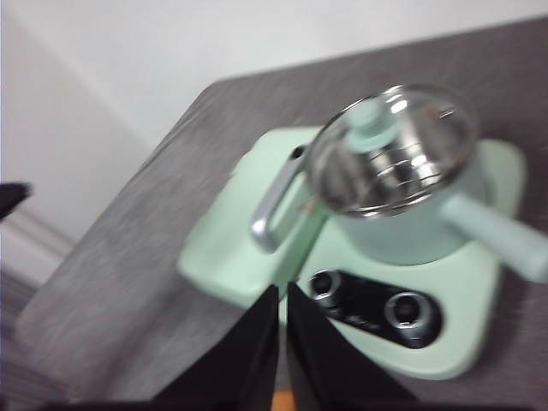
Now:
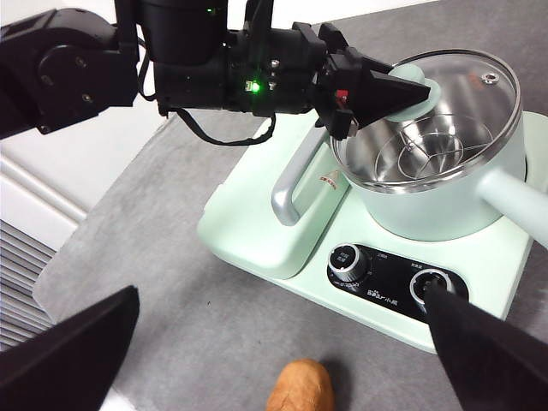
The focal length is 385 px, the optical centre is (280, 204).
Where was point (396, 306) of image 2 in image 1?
[376, 331]
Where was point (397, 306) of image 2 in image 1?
[377, 331]
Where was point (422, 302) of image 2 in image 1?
[401, 326]
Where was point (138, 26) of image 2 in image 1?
moved
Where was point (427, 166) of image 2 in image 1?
[396, 193]
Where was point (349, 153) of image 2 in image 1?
[324, 182]
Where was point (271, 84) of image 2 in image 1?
moved
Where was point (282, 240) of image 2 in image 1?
[263, 268]
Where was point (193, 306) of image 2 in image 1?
[177, 340]
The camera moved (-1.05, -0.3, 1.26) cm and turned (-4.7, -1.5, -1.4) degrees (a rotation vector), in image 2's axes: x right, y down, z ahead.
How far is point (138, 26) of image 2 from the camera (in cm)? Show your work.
Match in image 1: it moved, so can't triangulate
Estimated depth ≈ 25.1 cm
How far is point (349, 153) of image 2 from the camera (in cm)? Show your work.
Match in image 1: (324, 182)
Lens distortion: small
With the camera's turn undone = (324, 182) rotated by (4.7, 1.5, 1.4) degrees = (336, 151)
Parallax in x = 336 − 349 = -13 px
Pixels from centre = 336 − 280 = 56 px
Depth = (focal length × move right − pixels from centre × move ahead) ÷ parallax = (385 × (-1.05) − 56 × 1.26) ÷ (-13) = (-404.25 − 70.56) ÷ (-13) = -474.81 ÷ (-13) = 36.5 cm
